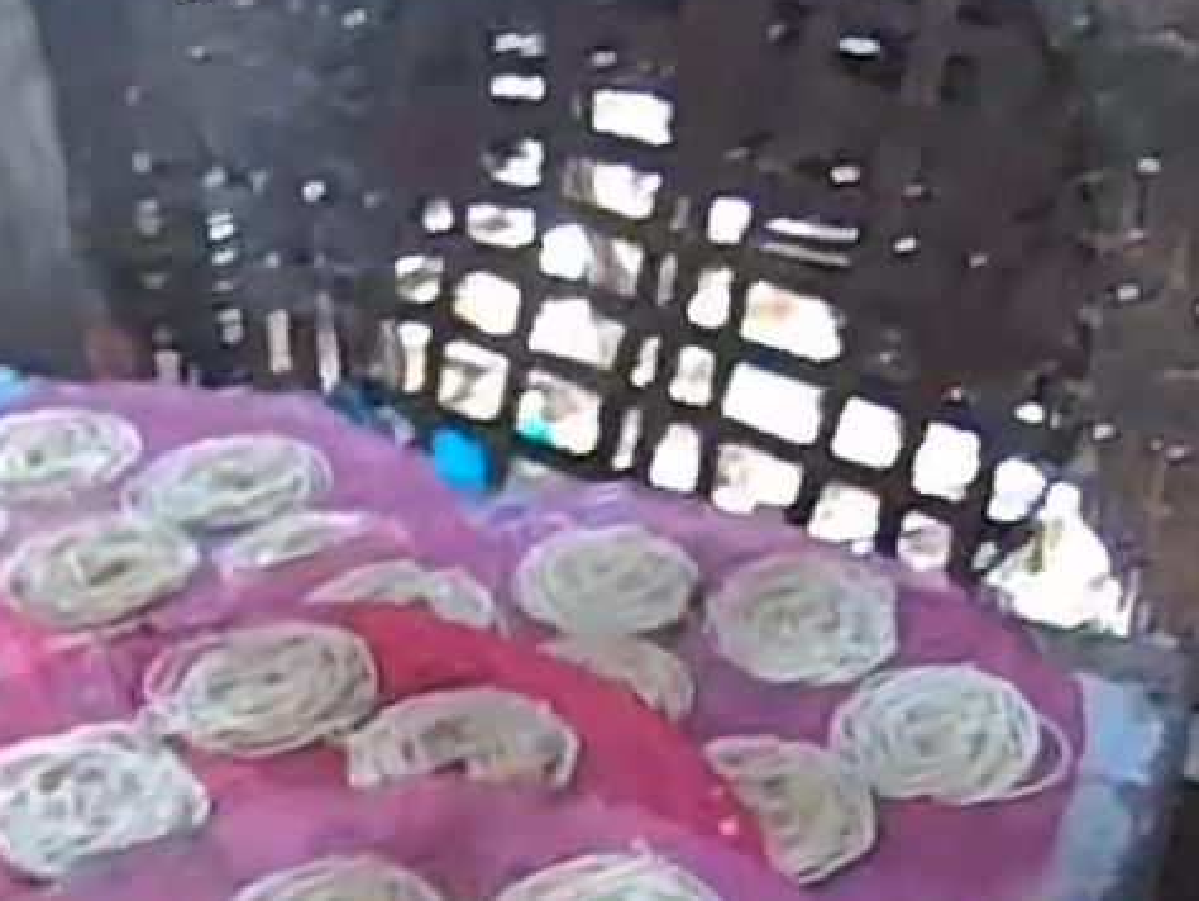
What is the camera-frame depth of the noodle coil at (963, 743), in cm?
72.2
